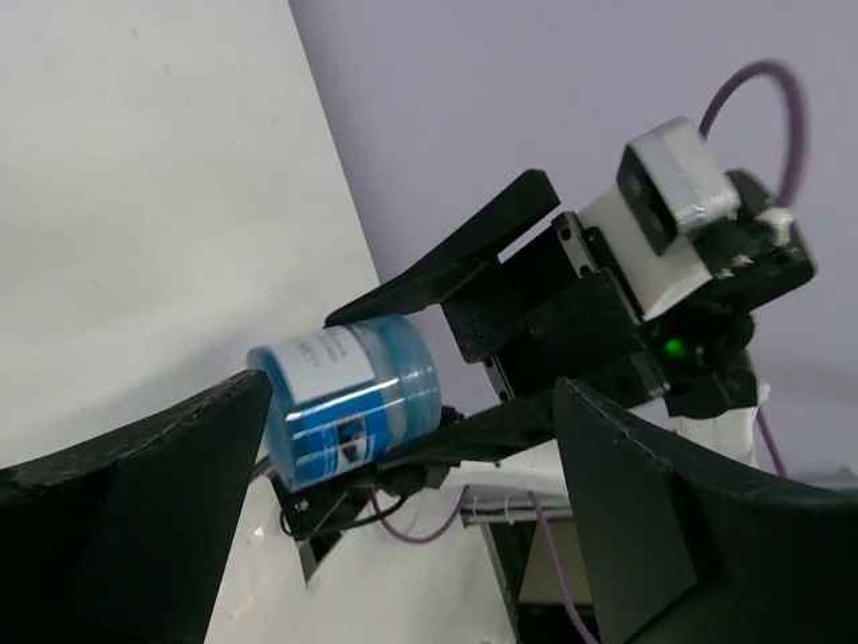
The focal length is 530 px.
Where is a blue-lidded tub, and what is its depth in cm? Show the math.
Pixel: (355, 395)
Edge pixels: (328, 329), (367, 462)
Apparent size = sqrt((367 - 328)**2 + (462 - 329)**2) = 139 px
True size ~ 5.9 cm
Depth = focal length * true size / apparent size = 530 * 5.9 / 139 = 22.5 cm
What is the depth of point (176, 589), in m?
0.098
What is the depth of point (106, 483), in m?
0.077
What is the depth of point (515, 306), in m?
0.262
